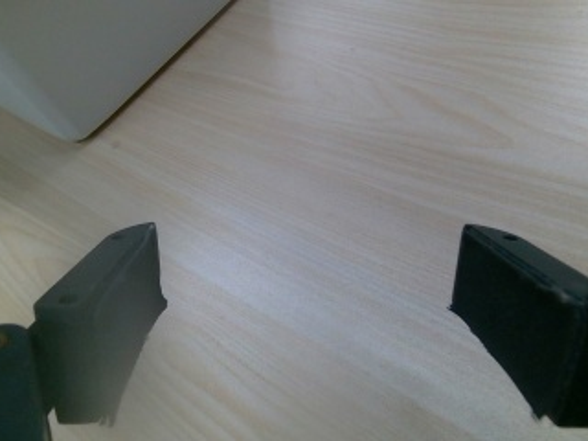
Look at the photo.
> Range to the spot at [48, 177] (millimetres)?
roughly 239 millimetres
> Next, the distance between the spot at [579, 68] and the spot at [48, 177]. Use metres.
roughly 0.309 metres
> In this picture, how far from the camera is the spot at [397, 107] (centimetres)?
roughly 22.5 centimetres
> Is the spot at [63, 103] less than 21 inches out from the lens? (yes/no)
yes
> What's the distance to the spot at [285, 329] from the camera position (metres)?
roughly 0.169 metres
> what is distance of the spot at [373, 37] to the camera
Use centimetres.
roughly 25.8 centimetres
